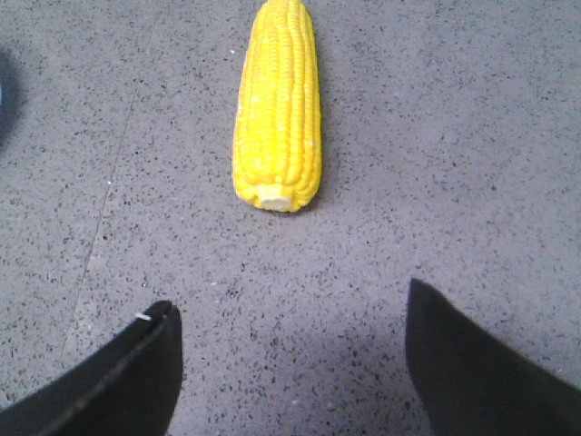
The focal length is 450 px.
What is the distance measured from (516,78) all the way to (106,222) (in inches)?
11.60

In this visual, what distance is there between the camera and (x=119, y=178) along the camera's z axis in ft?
0.932

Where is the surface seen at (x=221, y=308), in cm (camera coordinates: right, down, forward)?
(-3.6, 5.5, 24.3)

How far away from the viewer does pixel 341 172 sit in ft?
0.936

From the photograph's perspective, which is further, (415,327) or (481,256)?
(481,256)

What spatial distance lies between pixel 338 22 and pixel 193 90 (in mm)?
128

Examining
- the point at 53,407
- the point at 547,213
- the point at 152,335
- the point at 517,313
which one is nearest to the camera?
the point at 53,407

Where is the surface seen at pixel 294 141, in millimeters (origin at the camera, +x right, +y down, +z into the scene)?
(4, -36, 244)

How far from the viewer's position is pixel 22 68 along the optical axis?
331 millimetres

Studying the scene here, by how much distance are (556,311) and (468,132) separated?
0.123 meters

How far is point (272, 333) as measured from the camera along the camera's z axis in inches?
9.30

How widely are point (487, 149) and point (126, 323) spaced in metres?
0.243

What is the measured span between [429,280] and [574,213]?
10.0cm

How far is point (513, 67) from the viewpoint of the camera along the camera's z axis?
0.327 meters

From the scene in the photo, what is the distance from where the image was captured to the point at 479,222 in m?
0.266

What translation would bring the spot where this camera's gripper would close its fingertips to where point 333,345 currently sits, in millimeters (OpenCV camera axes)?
(21, 40, 116)

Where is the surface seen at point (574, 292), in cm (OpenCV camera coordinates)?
(15.5, 4.6, 24.4)

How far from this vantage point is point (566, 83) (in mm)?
319

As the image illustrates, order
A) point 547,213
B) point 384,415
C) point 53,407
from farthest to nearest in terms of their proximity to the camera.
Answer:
point 547,213 → point 384,415 → point 53,407

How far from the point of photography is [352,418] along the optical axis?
0.216 metres

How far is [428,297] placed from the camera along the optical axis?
0.356ft

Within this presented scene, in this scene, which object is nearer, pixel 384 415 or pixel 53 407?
pixel 53 407

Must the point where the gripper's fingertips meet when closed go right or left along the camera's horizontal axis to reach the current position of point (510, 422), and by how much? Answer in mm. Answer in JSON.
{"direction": "right", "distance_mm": 30}

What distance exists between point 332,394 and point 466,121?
19.7 centimetres

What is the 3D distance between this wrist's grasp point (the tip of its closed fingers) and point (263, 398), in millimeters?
122

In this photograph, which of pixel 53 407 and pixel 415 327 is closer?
pixel 53 407

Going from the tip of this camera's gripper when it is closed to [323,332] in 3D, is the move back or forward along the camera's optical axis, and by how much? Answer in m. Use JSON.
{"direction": "forward", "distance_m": 0.120}
